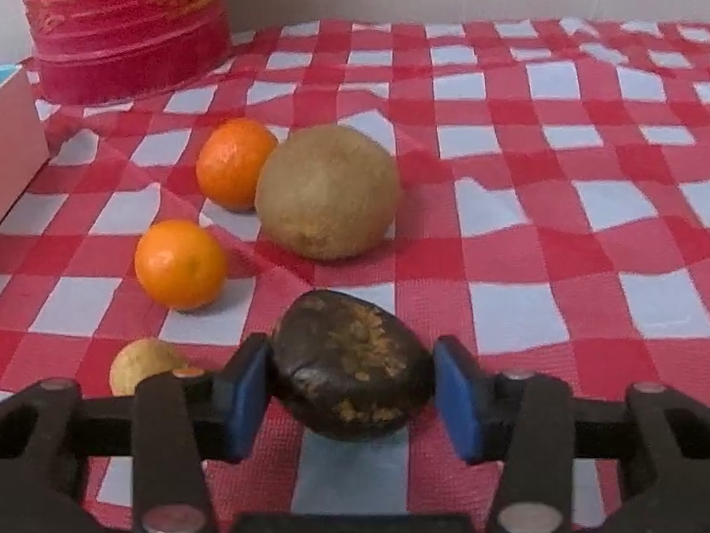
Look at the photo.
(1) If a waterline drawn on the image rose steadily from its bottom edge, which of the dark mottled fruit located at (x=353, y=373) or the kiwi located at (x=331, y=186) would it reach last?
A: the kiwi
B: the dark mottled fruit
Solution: A
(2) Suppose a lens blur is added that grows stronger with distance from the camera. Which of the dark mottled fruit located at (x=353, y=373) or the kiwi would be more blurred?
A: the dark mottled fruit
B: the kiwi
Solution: B
